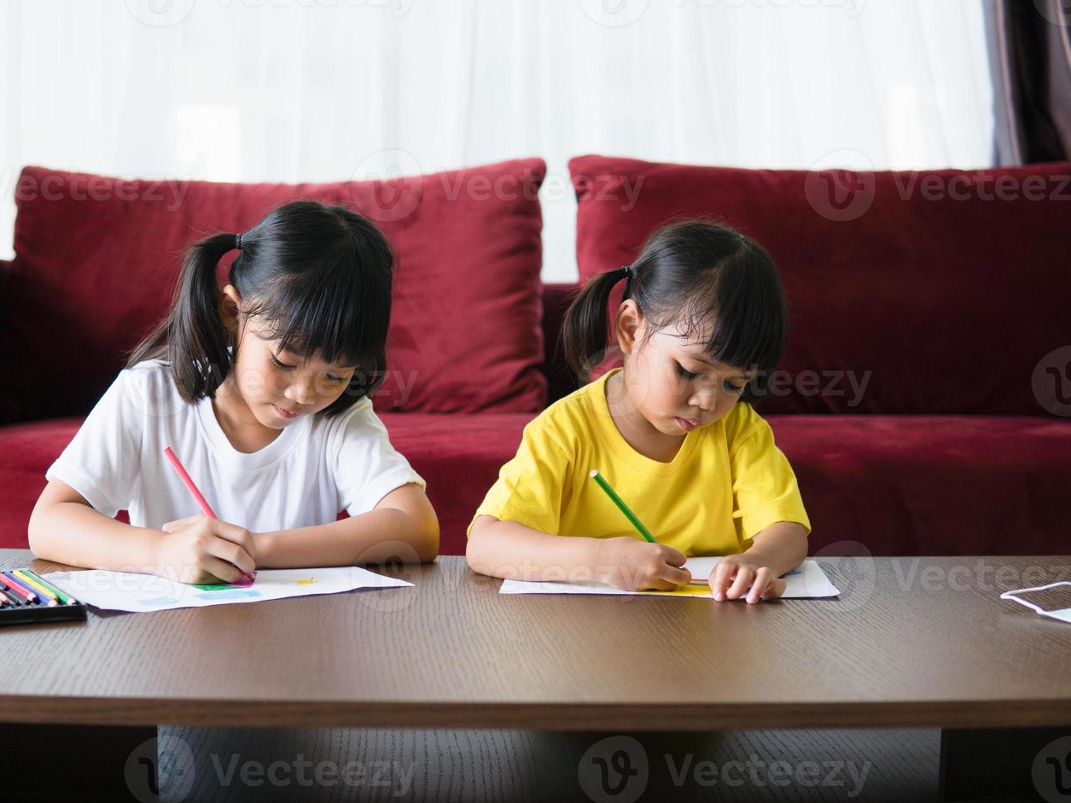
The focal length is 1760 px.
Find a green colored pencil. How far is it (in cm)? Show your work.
Location: (621, 505)
Edges: (591, 470), (651, 540)
Size in pixels = √((651 - 591)² + (540 - 470)²) = 92 px
Physical size ≈ 9.5 cm
Distance from the camera = focal length · physical size / size in pixels = 1760 · 9.5 / 92 = 181.7 cm
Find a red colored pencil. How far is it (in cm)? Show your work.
Location: (194, 492)
Edges: (167, 446), (250, 579)
Size in pixels = √((250 - 167)² + (579 - 446)²) = 157 px
Physical size ≈ 16.0 cm
Distance from the camera = focal length · physical size / size in pixels = 1760 · 16.0 / 157 = 179.4 cm
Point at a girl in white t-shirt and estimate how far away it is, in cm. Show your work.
Location: (250, 420)
Edges: (130, 571), (386, 243)
Size in pixels = √((386 - 130)² + (571 - 243)²) = 416 px
Physical size ≈ 47.2 cm
Distance from the camera = focal length · physical size / size in pixels = 1760 · 47.2 / 416 = 199.7 cm
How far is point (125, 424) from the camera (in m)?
2.047
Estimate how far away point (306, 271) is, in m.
1.921
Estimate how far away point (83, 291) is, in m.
2.911
